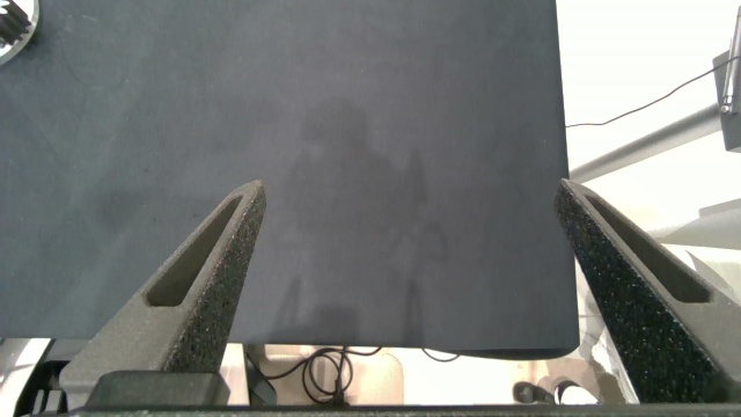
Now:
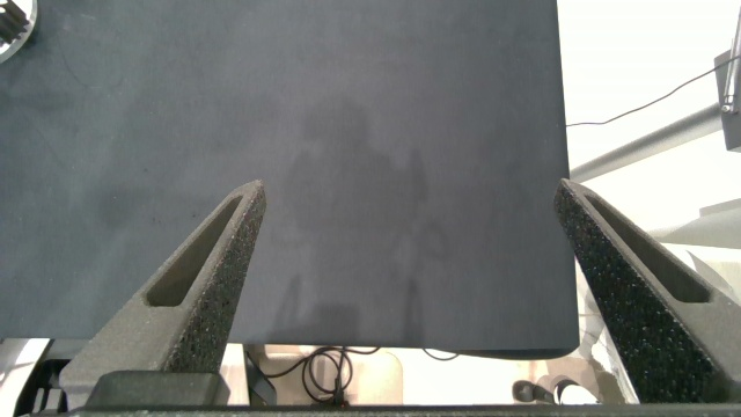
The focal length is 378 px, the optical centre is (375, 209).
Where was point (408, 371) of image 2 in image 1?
[408, 372]
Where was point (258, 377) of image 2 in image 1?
[258, 378]
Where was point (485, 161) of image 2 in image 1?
[485, 161]
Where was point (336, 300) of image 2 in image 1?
[336, 300]
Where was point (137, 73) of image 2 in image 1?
[138, 74]
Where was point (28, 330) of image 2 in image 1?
[29, 330]
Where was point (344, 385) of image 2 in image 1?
[344, 386]
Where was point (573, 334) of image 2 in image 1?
[573, 334]
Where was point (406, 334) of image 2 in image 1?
[406, 334]
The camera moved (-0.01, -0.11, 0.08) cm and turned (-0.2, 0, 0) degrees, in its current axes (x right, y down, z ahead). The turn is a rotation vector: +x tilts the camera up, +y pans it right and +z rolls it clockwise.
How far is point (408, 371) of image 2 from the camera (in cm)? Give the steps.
Match in image 1: (408, 372)
Lens distortion: small
Corrected for the turn = (408, 372) rotated by (0.2, 0, 0) degrees = (408, 370)
Parallax in y = 370 - 371 = -1 px, too small to triangulate
Estimated depth ≈ 110.8 cm
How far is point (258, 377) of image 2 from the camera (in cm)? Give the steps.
Match in image 1: (258, 378)
Lens distortion: small
Corrected for the turn = (258, 378) rotated by (0.2, 0, 0) degrees = (258, 376)
Parallax in y = 376 - 377 = -1 px, too small to triangulate
Estimated depth ≈ 93.9 cm
